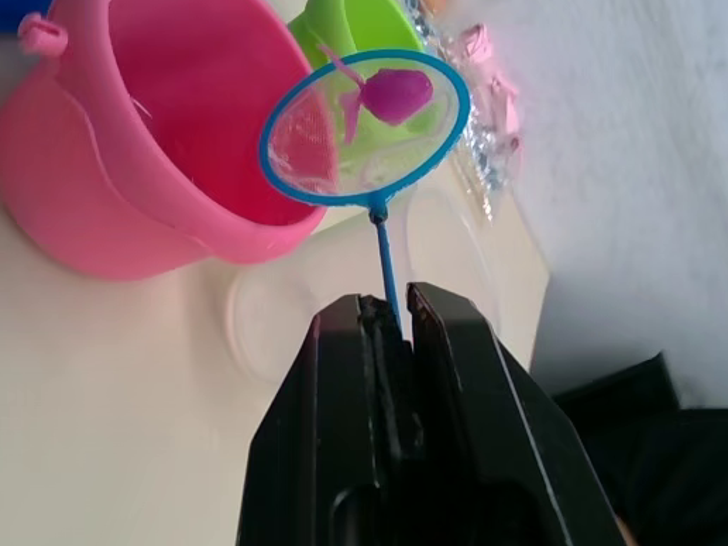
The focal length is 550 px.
[request] So how far away from us is the magenta fish at [394, 93] in this picture?
[A] 19.2 cm
[B] 8.4 cm
[C] 12.7 cm
[reply] A
[request] So how far away from us is the spot at pixel [86, 54] in this picture?
[A] 61.2 cm
[B] 24.3 cm
[C] 38.6 cm
[D] 15.3 cm
[reply] D
[request] So how far away from us is the spot at pixel [58, 340] in this picture?
[A] 20.7 cm
[B] 32.6 cm
[reply] A
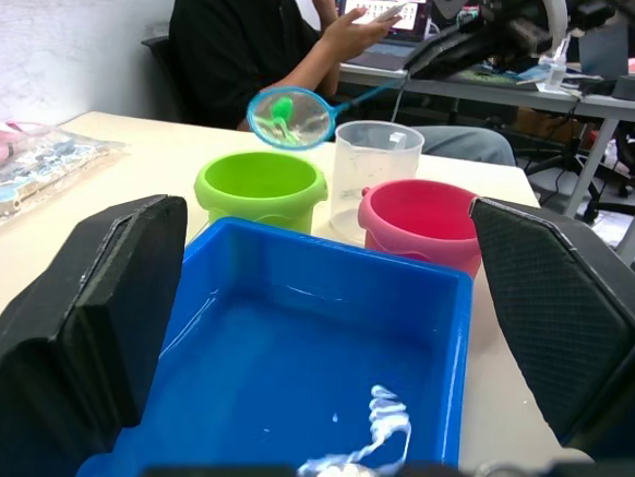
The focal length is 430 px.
[request] So how far away from us is the cup at [378, 174] in this picture?
[A] 65.5 cm
[B] 166.5 cm
[C] 41.1 cm
[D] 104.4 cm
[reply] C
[request] So how far away from us is the spot at pixel [600, 308] in this picture?
[A] 2.7 cm
[B] 4.1 cm
[C] 6.1 cm
[D] 1.8 cm
[reply] C
[request] So how far away from us is the spot at pixel [140, 85] in this picture?
[A] 176.8 cm
[B] 92.8 cm
[reply] B
